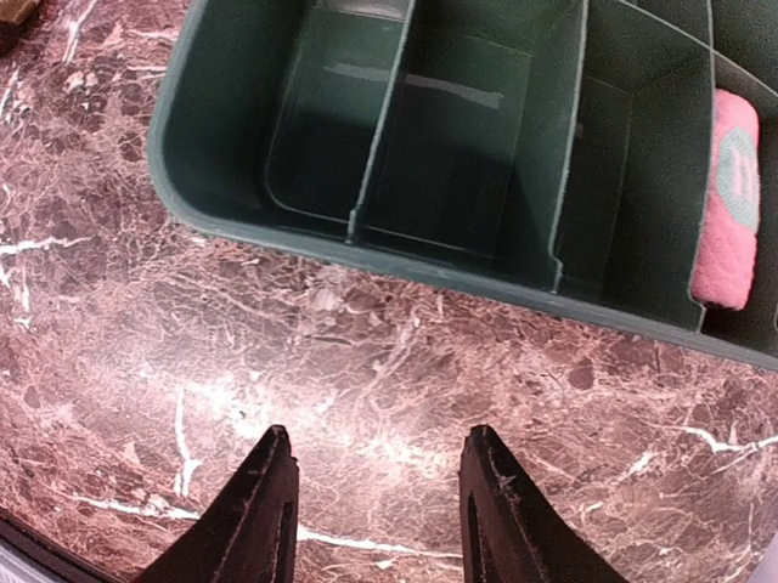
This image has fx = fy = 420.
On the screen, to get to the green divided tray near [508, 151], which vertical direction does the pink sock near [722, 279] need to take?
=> up
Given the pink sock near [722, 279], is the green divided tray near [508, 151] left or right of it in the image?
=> left
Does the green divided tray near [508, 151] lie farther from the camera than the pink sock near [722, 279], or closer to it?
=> farther
